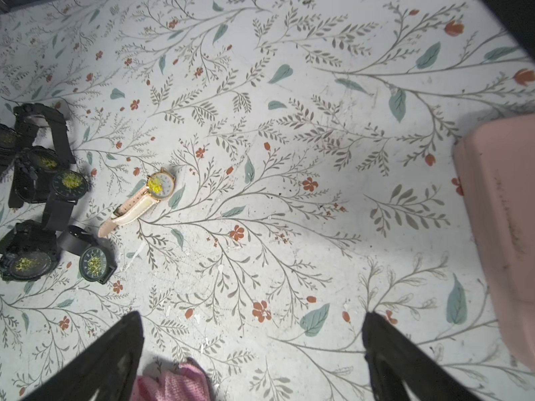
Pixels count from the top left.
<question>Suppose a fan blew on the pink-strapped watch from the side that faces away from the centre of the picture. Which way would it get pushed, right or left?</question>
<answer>right</answer>
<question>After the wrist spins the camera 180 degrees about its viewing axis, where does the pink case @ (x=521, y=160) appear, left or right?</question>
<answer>left</answer>
